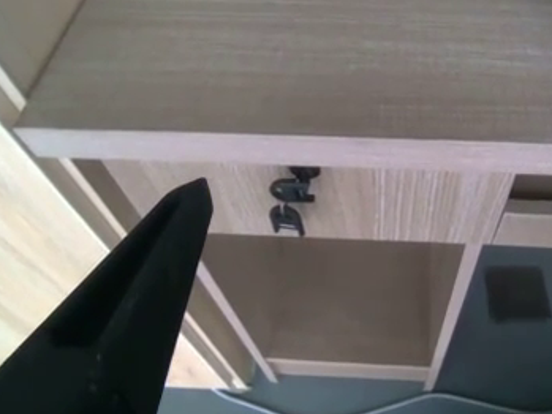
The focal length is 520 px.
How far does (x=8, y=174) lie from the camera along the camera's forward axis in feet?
1.227

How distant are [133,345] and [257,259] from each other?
24.19 inches

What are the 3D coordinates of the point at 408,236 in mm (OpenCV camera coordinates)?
(100, 23, 385)

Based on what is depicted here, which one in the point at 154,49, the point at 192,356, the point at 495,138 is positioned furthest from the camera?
the point at 192,356

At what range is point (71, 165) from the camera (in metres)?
0.385

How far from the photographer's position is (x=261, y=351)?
0.723 m

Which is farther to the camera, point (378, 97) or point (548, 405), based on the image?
point (548, 405)

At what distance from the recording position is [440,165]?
29.4cm

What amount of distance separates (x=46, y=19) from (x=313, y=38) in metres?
0.167

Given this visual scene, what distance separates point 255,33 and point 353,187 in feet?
0.385

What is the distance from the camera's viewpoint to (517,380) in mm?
765

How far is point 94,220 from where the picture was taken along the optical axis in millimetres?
425

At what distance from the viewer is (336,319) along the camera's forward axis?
0.772m

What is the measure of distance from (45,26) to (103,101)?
0.069 metres

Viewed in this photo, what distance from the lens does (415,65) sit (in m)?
0.310

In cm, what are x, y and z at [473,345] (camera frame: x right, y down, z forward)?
(32.0, 22.6, 80.7)

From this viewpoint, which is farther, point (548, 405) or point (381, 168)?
point (548, 405)

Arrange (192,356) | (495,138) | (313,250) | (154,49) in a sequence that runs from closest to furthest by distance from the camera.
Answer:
(495,138)
(154,49)
(192,356)
(313,250)

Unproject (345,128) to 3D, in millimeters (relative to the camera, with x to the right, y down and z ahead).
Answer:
(40, -44, 293)

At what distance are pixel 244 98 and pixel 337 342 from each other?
1.711ft

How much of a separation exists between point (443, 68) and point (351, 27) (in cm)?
6.7

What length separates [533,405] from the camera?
2.427 ft
